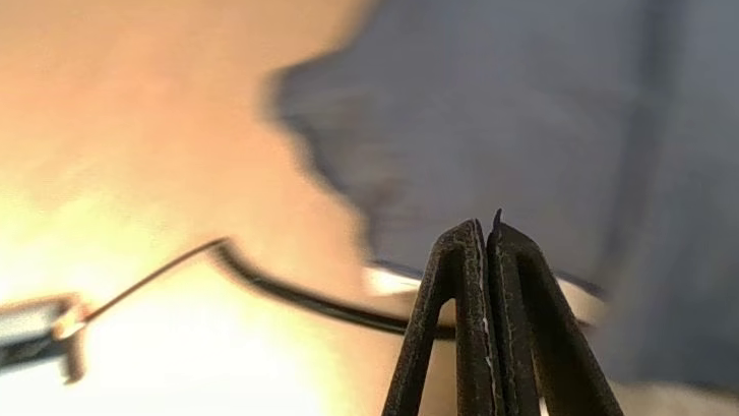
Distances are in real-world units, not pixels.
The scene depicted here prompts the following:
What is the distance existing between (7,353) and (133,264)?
0.202 m

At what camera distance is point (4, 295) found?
96.0 cm

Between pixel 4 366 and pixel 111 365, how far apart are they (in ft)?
0.443

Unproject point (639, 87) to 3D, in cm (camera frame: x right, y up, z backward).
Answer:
(14.5, 6.4, -35.0)

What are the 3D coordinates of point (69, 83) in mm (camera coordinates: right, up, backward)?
(-441, 181, -1037)

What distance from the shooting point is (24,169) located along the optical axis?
3.296 feet

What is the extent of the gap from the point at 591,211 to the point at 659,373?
0.207 metres

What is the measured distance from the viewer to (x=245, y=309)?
96.8 centimetres

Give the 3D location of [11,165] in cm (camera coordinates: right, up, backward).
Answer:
(-51.4, 5.9, -100.5)

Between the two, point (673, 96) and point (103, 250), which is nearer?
point (673, 96)

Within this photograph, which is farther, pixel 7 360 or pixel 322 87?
pixel 7 360

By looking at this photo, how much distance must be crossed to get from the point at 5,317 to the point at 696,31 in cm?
93.7

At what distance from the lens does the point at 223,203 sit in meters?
1.006

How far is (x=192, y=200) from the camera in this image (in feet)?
3.296

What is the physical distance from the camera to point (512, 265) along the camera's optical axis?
100mm

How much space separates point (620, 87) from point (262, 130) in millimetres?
746

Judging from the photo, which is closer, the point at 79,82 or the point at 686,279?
the point at 686,279

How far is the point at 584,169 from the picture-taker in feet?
1.207

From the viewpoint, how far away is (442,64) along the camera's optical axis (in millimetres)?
360

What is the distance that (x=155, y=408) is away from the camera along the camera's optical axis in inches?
37.38

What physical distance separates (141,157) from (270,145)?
18.8 centimetres
